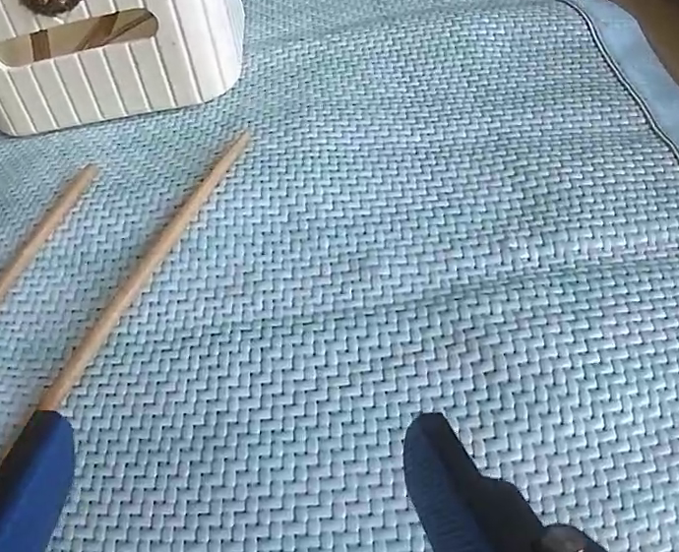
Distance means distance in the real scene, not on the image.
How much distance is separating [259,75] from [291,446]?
23.2 cm

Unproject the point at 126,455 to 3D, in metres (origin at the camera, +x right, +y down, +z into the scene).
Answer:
(-0.073, 0.064, 0.198)

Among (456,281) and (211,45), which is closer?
(456,281)

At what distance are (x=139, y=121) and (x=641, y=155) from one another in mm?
276

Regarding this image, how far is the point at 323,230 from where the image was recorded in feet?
0.848

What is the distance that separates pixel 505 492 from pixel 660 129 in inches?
10.69

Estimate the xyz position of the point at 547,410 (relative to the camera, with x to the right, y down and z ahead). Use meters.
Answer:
(0.073, 0.046, 0.198)

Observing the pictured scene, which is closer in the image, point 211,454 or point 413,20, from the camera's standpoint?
point 211,454

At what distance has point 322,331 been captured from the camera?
0.744 feet

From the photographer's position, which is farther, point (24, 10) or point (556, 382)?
point (24, 10)

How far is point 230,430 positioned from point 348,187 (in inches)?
4.89

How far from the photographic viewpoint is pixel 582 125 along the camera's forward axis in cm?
29.5

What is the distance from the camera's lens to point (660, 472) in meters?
0.179

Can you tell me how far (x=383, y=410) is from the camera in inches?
8.04

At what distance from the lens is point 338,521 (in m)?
0.180

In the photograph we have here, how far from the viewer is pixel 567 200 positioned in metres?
0.259

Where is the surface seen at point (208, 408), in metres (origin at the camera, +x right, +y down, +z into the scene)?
(-0.046, 0.048, 0.209)

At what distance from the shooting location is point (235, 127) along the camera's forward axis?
0.308 metres

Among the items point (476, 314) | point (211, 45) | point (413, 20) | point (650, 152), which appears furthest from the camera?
point (413, 20)

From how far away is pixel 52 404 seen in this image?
7.94 inches

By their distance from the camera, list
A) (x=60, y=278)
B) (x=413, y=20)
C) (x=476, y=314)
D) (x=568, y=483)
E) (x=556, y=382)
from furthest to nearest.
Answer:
(x=413, y=20) > (x=60, y=278) > (x=476, y=314) > (x=556, y=382) > (x=568, y=483)

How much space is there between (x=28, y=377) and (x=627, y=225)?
0.264 m

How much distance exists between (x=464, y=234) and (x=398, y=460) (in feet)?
0.339
